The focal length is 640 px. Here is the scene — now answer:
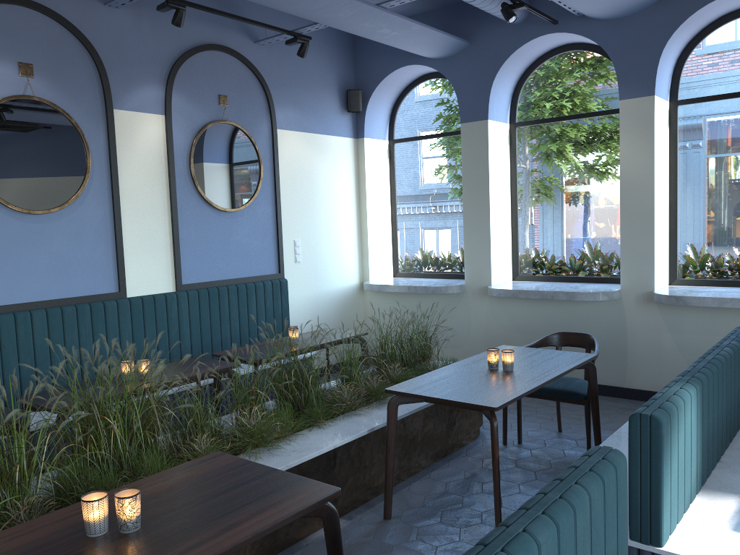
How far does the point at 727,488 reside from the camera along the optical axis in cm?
285

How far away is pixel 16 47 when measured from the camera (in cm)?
458

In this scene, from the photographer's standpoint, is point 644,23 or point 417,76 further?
point 417,76

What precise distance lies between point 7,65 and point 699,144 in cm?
565

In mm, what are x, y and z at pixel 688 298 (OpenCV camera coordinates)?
(2571, 166, 5175)

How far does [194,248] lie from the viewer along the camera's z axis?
5.80 metres

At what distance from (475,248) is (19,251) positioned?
4183mm

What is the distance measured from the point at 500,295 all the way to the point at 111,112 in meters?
3.82

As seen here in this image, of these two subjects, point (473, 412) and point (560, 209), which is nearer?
point (473, 412)

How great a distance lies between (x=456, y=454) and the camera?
4.63 metres

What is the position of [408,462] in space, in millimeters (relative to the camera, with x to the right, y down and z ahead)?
(253, 1206, 4185)

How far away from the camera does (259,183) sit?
635cm

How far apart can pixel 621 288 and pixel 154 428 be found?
14.0 feet

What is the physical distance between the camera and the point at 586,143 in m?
6.37

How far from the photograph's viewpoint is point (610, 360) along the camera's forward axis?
5918mm

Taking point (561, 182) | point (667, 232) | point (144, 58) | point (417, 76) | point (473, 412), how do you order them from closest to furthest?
point (473, 412) → point (144, 58) → point (667, 232) → point (561, 182) → point (417, 76)

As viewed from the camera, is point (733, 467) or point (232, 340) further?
point (232, 340)

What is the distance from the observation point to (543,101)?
6.61 m

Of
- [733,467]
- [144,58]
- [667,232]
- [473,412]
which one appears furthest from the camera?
[667,232]

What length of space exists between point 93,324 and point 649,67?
5.06m

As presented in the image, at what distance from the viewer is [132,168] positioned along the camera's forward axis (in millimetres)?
5306

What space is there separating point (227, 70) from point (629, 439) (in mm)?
5022

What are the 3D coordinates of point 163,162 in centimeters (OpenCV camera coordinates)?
(-178, -100, 553)
